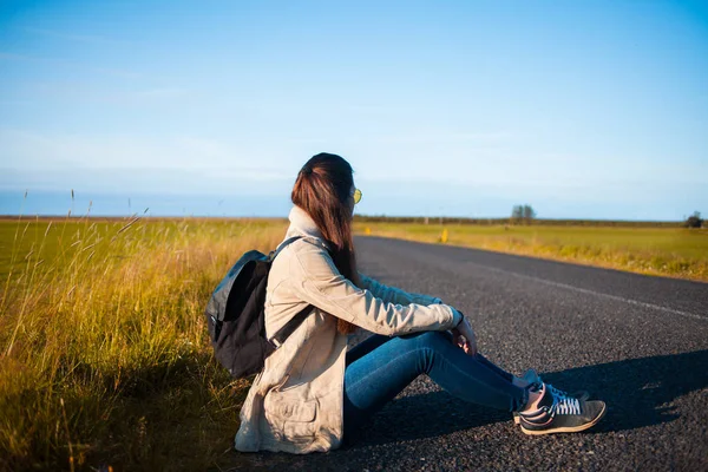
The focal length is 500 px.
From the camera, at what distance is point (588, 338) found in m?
4.94

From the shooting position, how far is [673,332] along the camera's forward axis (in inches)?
201

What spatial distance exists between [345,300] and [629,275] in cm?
1019

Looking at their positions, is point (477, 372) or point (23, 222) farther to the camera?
point (23, 222)

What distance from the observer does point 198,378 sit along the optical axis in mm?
3248

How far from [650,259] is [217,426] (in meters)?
13.7

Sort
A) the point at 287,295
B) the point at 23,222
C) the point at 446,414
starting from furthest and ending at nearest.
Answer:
the point at 23,222, the point at 446,414, the point at 287,295

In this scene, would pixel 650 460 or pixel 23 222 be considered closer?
pixel 650 460

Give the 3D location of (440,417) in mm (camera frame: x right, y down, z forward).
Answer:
(532, 1111, 3078)

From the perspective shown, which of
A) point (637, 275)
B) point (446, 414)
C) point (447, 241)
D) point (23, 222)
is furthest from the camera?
point (447, 241)

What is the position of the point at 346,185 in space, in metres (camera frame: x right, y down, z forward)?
(-0.04, -0.25, 2.46)

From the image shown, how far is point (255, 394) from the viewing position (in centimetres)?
239

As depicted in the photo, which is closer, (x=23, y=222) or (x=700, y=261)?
(x=23, y=222)

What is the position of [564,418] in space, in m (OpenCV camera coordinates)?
(1.12, 0.97, 2.67)

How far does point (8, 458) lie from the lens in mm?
1866

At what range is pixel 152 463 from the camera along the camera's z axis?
82.9 inches

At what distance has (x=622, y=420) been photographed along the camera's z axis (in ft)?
9.61

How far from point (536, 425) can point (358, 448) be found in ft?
3.13

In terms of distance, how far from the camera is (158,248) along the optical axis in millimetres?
6234

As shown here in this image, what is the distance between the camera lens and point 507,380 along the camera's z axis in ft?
8.56

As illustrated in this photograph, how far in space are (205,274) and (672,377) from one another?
529 cm

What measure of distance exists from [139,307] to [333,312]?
2.74 metres

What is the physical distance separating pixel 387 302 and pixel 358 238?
107 feet
